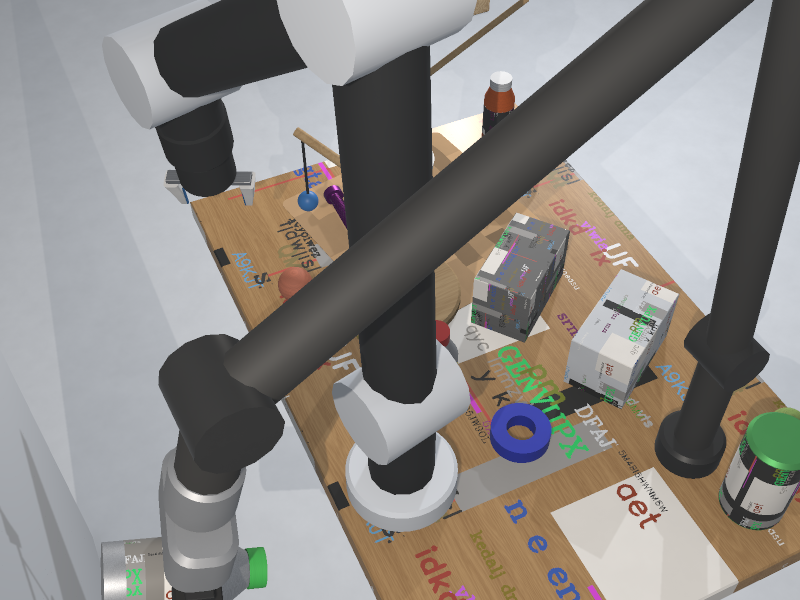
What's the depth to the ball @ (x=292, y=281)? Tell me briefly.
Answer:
From the lens, the ball @ (x=292, y=281) is about 118.4 cm away.
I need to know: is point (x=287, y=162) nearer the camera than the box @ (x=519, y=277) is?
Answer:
no
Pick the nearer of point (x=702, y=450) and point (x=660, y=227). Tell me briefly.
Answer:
Checking point (x=702, y=450) against point (x=660, y=227), the one with less depth is point (x=702, y=450).
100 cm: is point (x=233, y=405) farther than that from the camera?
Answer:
no
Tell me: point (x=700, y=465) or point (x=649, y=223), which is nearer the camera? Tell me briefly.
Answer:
Of point (x=700, y=465) and point (x=649, y=223), nearest the camera position is point (x=700, y=465).
